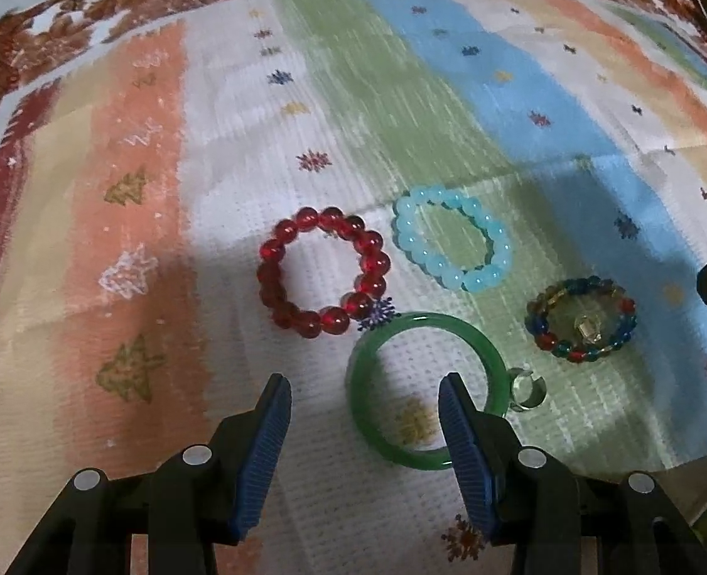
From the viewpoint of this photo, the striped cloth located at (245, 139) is 25.6 centimeters away.
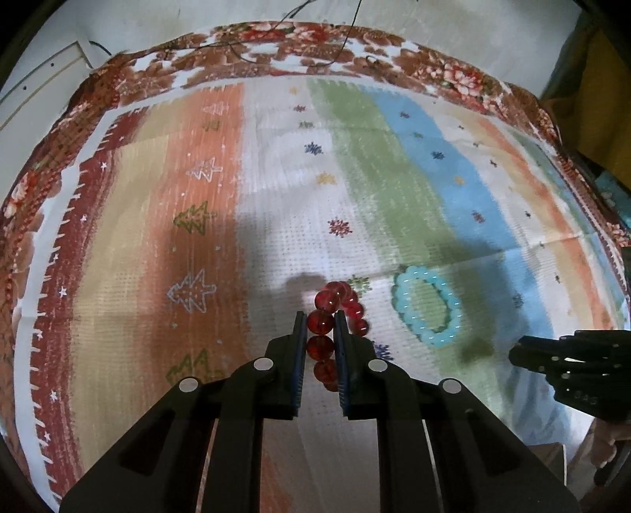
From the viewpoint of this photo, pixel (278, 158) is 25.1 centimeters away.
